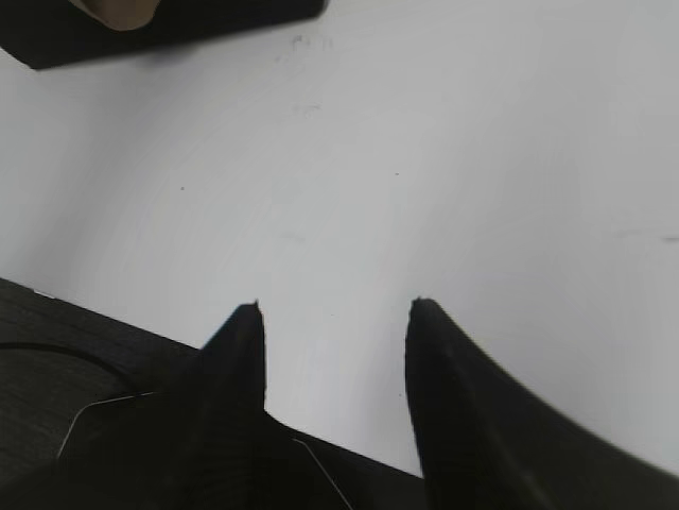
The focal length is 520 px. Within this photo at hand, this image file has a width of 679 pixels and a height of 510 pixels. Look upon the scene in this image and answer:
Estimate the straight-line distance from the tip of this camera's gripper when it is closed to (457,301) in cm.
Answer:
21.4

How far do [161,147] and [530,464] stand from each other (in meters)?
0.37

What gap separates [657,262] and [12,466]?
1242mm

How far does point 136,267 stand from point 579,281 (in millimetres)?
289

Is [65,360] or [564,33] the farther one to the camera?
[65,360]

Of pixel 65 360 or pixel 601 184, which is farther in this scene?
pixel 65 360

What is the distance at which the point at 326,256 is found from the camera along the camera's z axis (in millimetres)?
344

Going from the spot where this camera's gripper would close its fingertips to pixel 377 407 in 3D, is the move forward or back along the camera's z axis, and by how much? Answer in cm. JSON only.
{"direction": "forward", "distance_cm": 18.9}

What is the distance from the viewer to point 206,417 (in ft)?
0.24

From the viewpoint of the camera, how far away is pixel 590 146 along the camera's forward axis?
13.41 inches

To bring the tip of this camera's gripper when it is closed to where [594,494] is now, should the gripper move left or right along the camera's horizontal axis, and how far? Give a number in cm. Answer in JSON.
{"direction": "right", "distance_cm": 2.8}

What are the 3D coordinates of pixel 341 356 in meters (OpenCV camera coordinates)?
(-0.001, 0.075, 0.322)

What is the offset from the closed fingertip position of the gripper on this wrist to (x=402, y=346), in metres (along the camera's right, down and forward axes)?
(0.038, 0.043, 0.198)

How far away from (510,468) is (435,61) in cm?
35.2

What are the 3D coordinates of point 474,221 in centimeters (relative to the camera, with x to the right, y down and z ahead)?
(8.6, -0.9, 33.6)

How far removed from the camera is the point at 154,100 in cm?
40.0

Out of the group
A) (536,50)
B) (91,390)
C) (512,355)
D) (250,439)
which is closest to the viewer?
(250,439)

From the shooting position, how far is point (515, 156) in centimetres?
34.6

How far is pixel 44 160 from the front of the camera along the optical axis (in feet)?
1.31

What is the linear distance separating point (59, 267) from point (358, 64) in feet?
0.85

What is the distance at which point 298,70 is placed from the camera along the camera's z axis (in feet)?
1.28

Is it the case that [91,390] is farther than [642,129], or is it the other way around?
[91,390]

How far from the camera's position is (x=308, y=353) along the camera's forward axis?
32.6 centimetres

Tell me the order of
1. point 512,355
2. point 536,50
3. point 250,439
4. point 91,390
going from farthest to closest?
point 91,390 → point 536,50 → point 512,355 → point 250,439

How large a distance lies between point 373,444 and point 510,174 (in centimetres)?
19.0

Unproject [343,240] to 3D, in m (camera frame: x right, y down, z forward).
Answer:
(0.001, 0.003, 0.345)

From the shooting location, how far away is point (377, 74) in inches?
14.93
